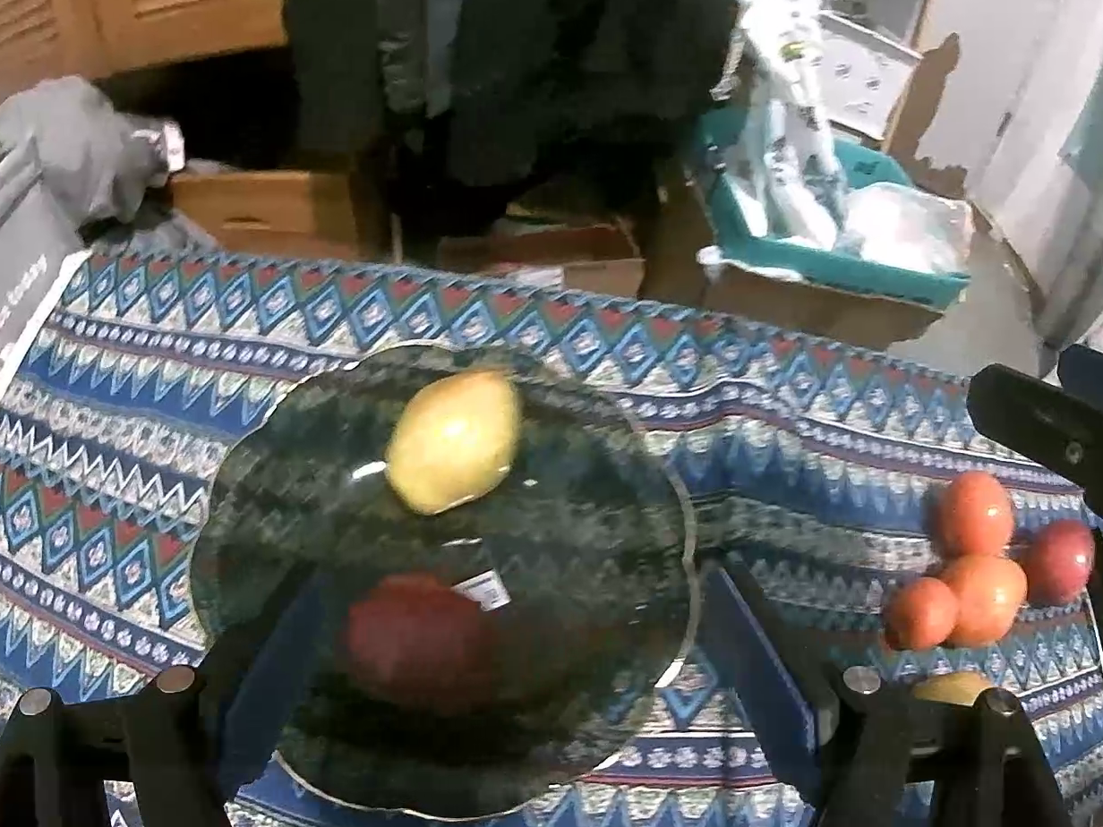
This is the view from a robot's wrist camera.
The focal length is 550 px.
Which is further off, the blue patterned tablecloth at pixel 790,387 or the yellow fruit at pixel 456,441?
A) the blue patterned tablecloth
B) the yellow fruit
A
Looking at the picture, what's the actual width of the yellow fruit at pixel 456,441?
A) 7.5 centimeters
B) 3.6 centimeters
A
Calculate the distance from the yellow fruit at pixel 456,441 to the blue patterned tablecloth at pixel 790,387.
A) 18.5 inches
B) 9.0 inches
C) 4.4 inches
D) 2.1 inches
B
